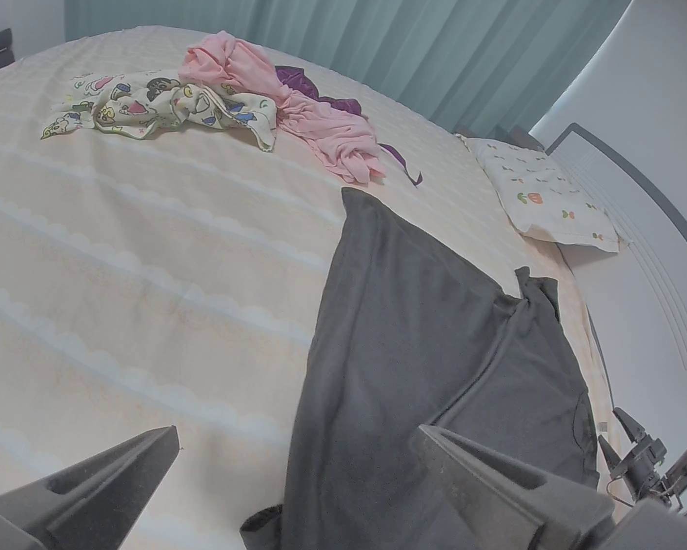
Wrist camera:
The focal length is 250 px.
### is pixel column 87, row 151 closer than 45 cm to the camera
yes

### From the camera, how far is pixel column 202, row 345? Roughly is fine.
15 cm

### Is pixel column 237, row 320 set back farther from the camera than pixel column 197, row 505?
yes

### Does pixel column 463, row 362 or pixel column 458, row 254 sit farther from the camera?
pixel column 458, row 254

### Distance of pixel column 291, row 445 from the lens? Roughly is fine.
14 cm

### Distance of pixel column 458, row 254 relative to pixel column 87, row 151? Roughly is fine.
53 cm

